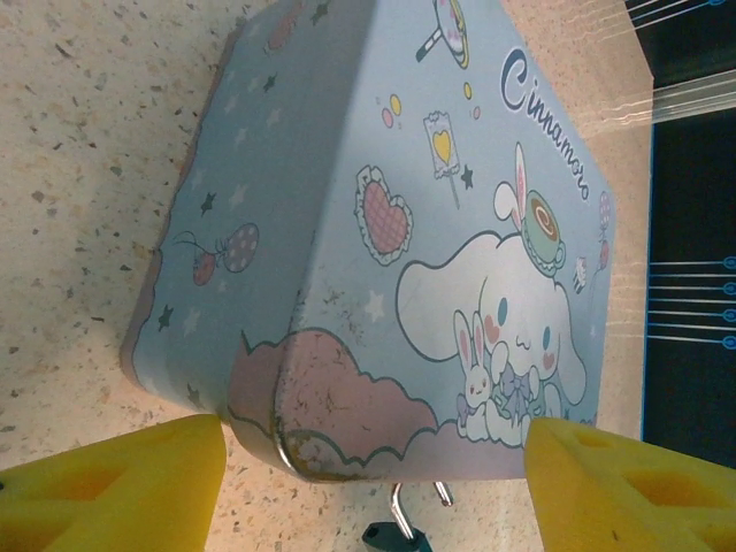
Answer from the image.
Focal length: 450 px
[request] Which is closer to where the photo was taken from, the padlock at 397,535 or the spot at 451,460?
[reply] The spot at 451,460.
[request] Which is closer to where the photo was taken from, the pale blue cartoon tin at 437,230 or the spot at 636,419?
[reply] The pale blue cartoon tin at 437,230.
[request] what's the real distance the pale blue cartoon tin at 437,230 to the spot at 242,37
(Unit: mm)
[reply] 89 millimetres.
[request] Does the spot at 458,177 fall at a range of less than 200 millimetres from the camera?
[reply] Yes.
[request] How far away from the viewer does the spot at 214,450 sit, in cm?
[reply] 8.9 centimetres.
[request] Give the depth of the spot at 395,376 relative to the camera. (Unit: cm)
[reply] 9.3 centimetres.
